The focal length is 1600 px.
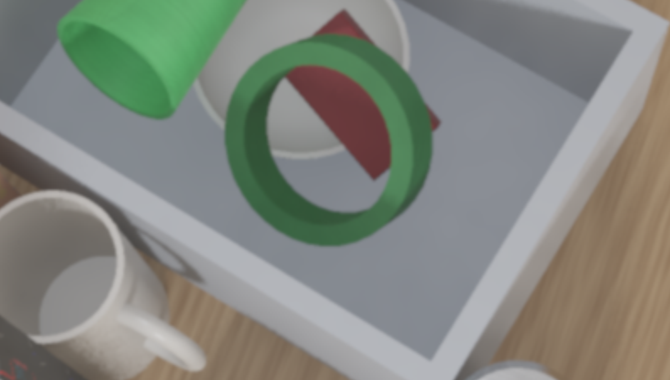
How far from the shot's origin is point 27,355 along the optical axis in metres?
0.649

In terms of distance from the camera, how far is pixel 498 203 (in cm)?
82.0

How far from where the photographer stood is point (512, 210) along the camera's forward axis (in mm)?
818

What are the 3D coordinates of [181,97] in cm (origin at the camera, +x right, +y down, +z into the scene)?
(-7.1, -4.3, 73.8)

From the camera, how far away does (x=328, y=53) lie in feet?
2.361

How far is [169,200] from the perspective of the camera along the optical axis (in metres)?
0.834

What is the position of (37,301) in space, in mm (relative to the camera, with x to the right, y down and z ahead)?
(-151, 57, 816)

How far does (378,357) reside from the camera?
684 mm

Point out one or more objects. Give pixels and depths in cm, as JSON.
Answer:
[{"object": "mug", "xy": [68, 279], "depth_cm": 82.6}, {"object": "cup", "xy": [169, 5], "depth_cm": 72.6}]

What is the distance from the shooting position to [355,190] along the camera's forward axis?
2.717ft

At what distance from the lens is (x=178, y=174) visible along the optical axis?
838 mm
